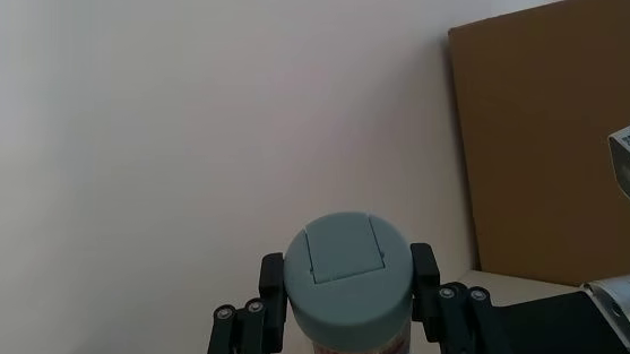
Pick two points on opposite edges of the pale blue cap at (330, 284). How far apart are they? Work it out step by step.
Real size ≈ 4.9 cm
Edges: (285, 284), (412, 284)
Apparent size = 412 - 285 = 127 px
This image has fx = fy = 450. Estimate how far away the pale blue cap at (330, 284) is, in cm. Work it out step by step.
Distance = focal length · real size / apparent size = 450 · 4.9 / 127 = 17.4 cm
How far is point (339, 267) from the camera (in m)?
0.177
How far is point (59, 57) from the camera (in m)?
0.426
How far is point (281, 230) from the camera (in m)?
0.601
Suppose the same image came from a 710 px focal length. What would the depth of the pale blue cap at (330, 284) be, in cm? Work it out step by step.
Distance = focal length · real size / apparent size = 710 · 4.9 / 127 = 27.4 cm
